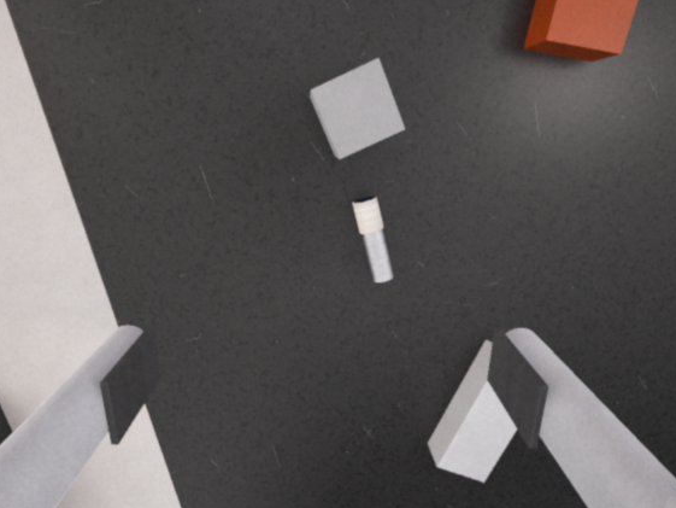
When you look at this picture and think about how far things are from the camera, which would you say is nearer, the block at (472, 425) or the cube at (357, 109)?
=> The cube.
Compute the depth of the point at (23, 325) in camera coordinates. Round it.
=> 98 centimetres.
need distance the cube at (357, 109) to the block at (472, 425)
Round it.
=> 21 centimetres.
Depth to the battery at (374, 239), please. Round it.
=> 25 centimetres.
